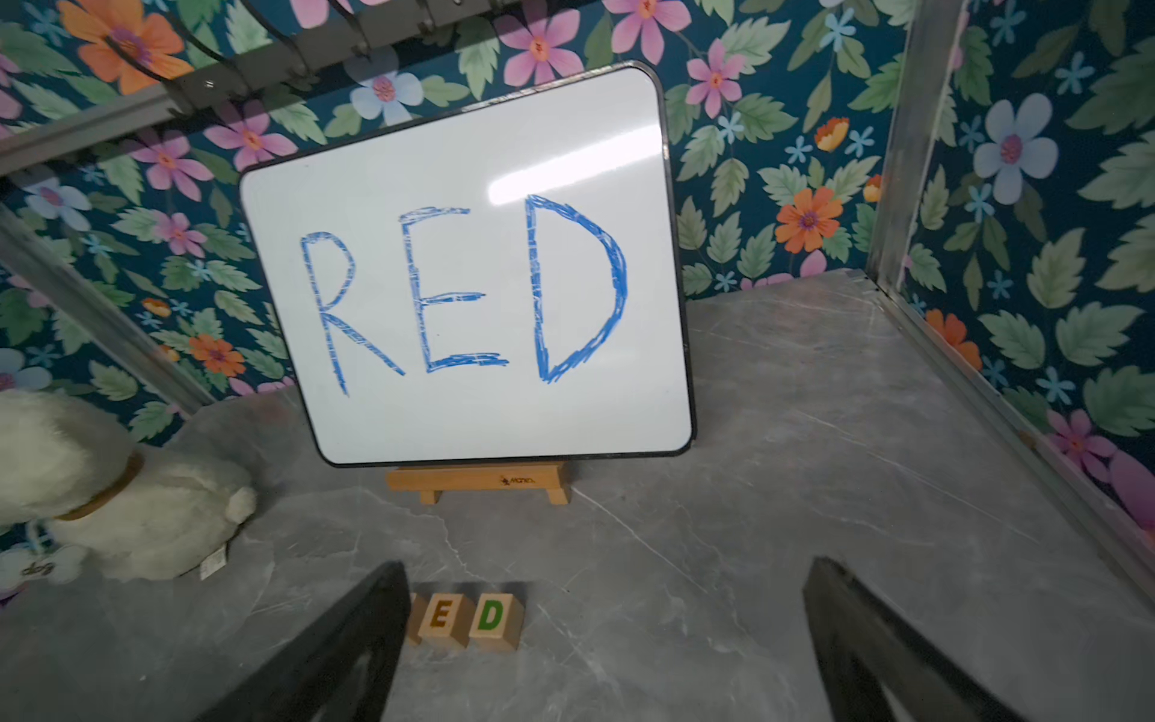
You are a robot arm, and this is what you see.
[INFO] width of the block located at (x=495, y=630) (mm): 39
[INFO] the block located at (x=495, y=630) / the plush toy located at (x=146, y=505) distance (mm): 399
